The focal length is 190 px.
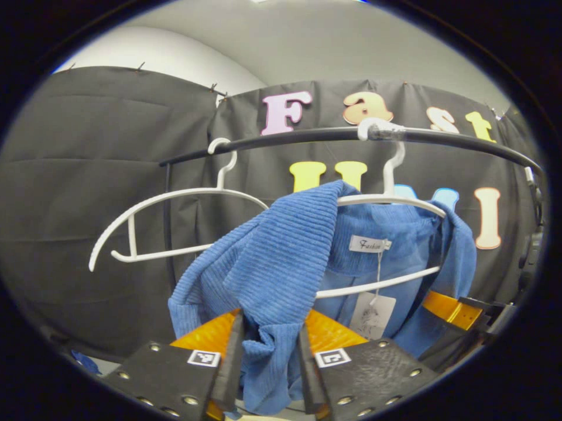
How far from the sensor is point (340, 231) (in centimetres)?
17.0

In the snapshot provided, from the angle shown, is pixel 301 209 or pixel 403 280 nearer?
pixel 301 209

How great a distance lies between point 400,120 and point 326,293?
94.5 centimetres

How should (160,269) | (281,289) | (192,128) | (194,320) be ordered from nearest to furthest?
1. (281,289)
2. (194,320)
3. (160,269)
4. (192,128)

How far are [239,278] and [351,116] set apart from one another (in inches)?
37.02

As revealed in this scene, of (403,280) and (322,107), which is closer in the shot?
(403,280)

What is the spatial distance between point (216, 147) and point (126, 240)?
0.761m

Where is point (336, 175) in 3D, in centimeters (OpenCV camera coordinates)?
(24.1, -17.3, 77.3)

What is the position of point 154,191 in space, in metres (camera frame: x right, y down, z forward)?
(-0.633, -0.112, 0.779)

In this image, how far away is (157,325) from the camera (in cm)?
68.3

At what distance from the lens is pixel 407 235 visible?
0.185 m

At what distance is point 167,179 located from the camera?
1.296 ft

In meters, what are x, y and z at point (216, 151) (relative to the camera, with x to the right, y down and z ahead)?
(-0.106, -0.112, 0.284)

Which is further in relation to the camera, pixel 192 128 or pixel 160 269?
pixel 192 128

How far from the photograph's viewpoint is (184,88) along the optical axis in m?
0.880

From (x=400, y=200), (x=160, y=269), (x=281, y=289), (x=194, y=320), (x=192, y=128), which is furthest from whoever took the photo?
(x=192, y=128)

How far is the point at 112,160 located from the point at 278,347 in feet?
3.324

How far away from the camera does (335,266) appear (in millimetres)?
176

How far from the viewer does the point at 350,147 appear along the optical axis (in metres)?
0.749

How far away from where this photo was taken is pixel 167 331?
71.5cm

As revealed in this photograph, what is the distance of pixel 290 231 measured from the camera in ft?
0.371

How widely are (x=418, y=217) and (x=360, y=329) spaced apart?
0.175m

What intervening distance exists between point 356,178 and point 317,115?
42.3 cm
